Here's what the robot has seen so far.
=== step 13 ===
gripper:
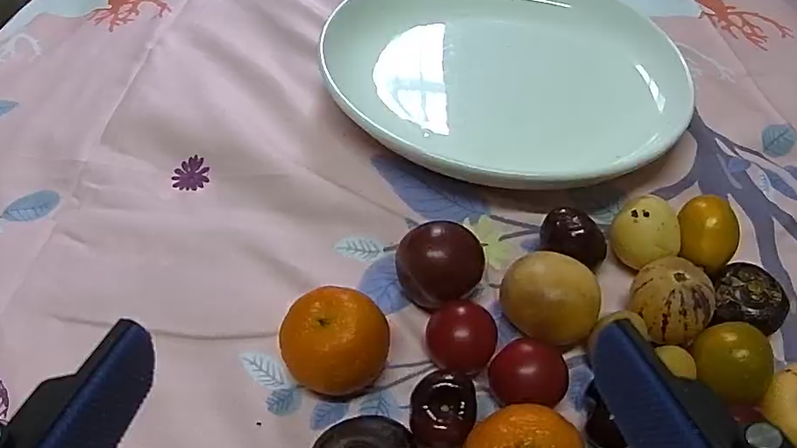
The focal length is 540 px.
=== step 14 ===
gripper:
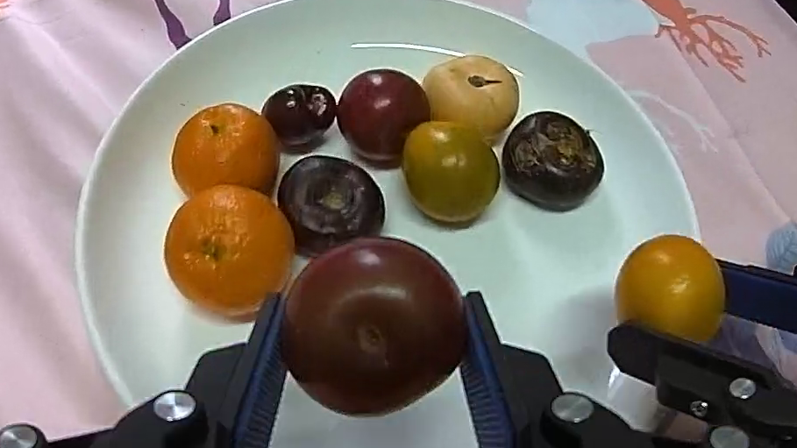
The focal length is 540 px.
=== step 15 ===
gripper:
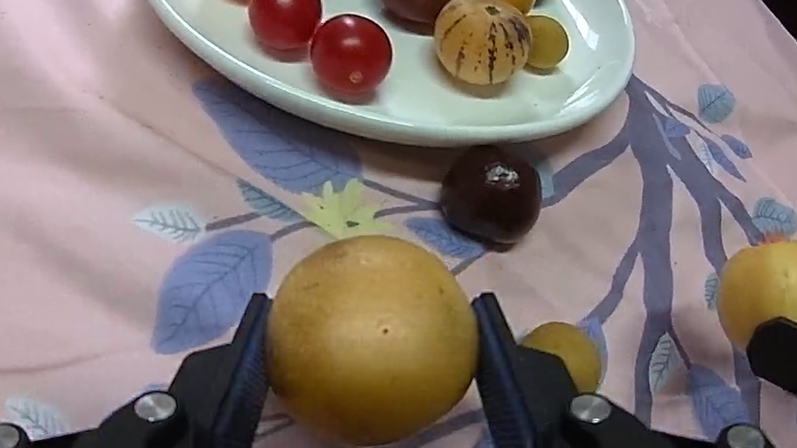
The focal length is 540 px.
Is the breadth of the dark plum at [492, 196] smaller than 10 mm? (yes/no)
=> no
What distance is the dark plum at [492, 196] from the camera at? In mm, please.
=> 177 mm
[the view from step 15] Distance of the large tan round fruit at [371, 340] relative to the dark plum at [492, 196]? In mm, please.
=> 93 mm
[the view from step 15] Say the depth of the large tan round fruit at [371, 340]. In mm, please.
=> 97 mm
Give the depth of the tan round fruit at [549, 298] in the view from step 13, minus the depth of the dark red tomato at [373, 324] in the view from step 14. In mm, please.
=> 110 mm
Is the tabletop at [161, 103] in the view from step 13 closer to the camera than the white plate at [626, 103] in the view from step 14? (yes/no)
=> no
